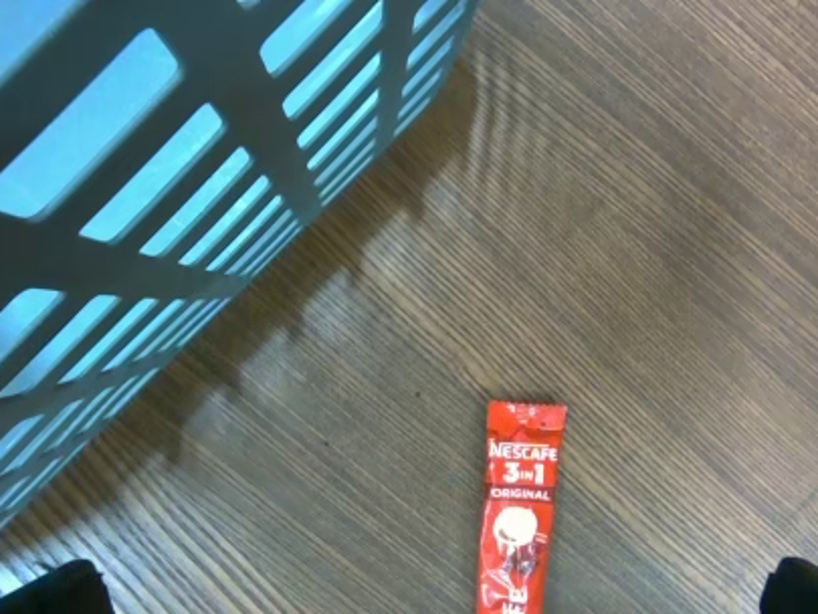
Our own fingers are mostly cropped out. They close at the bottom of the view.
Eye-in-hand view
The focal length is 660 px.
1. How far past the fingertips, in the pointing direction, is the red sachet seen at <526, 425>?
6.9in.
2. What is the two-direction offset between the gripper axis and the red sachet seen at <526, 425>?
Right 1.5in / down 3.0in.
